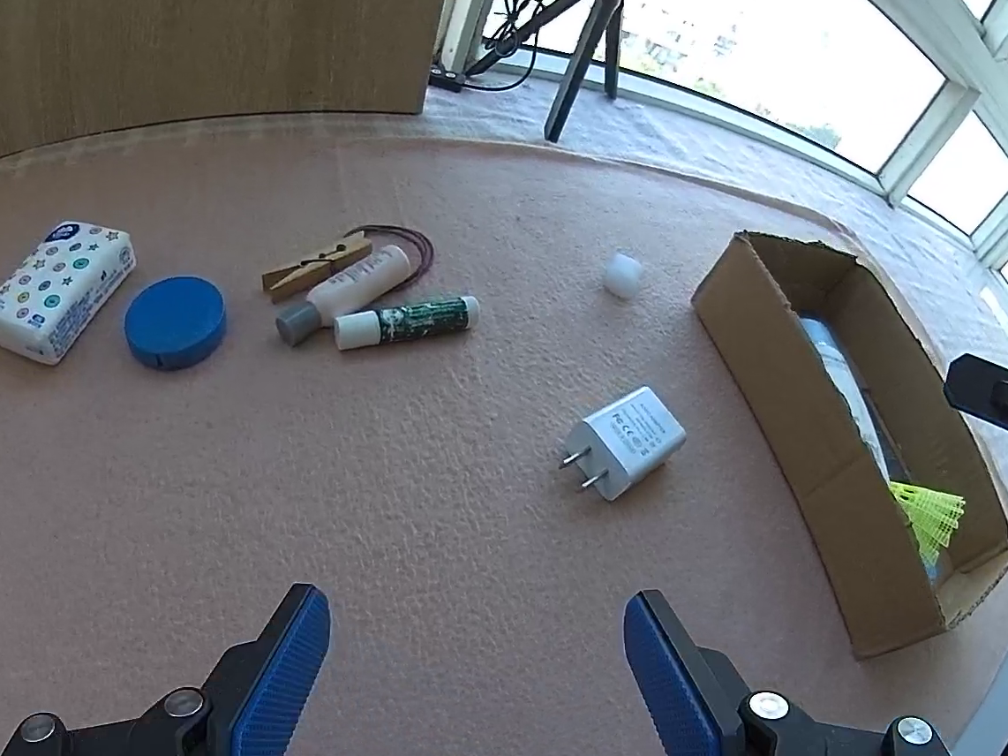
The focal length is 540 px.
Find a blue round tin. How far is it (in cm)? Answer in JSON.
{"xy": [176, 321], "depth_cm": 21.3}
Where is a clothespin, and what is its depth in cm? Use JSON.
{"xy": [315, 266], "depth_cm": 24.9}
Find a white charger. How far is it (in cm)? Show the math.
Location: (624, 442)
Edges: (594, 412), (645, 476)
Size in pixels = √((645 − 594)² + (476 − 412)²) = 82 px
Physical size ≈ 3.5 cm
Distance from the camera = focal length × physical size ÷ size in pixels = 540 × 3.5 ÷ 82 = 23.0 cm
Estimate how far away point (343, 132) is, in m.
0.343
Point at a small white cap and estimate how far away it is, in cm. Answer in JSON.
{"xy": [624, 274], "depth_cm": 30.9}
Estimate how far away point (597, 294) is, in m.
0.309
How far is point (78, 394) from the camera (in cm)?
19.5
